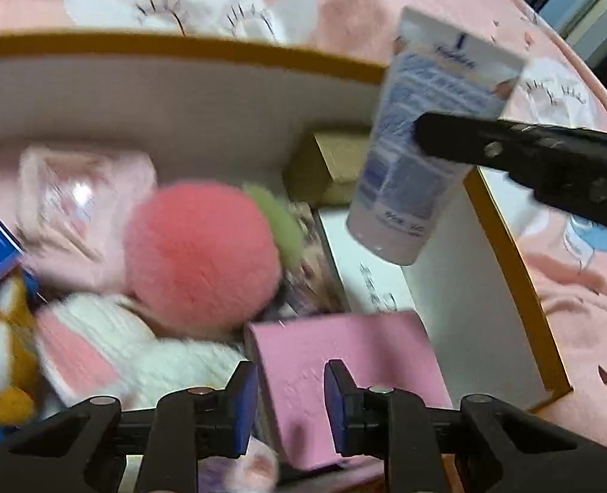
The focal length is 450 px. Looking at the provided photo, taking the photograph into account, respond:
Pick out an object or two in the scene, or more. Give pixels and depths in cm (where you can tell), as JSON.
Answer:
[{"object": "pompom", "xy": [203, 255], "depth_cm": 19.9}, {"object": "tube", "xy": [401, 176], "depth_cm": 19.1}, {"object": "pink wallet", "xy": [351, 359]}]

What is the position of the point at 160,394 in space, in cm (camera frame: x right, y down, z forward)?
(-5.3, 5.5, 15.5)

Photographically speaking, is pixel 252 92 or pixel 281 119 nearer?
pixel 252 92

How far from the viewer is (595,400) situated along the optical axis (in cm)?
24.2

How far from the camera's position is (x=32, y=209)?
0.200m

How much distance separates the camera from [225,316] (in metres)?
0.207

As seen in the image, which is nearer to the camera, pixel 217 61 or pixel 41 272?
pixel 41 272

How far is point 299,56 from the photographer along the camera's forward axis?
9.31 inches

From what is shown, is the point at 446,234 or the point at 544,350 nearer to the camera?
the point at 544,350

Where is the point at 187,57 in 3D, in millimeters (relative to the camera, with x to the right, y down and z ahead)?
(-59, -98, 213)

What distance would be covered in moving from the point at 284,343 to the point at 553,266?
0.785ft

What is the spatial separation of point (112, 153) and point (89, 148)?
0.048ft

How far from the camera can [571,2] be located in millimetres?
2488

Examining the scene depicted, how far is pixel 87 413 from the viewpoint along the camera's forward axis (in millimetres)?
83

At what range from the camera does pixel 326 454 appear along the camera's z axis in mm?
189

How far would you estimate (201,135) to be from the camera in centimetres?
27.0

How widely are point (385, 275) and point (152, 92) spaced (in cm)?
18.3

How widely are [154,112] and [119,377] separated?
152mm
